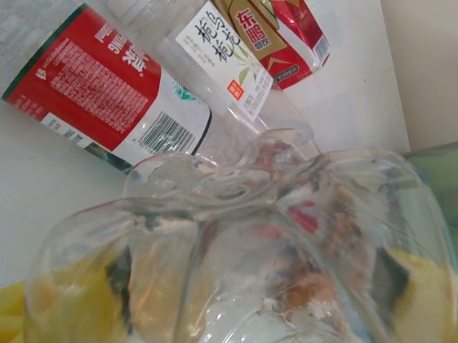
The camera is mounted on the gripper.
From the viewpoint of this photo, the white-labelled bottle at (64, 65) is 0.146 metres away.
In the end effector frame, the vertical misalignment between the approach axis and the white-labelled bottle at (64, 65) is 0.042 metres up.
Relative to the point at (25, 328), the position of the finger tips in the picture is higher.
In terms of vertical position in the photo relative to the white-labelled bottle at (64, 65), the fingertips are further down.
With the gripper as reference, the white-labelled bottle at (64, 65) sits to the left.
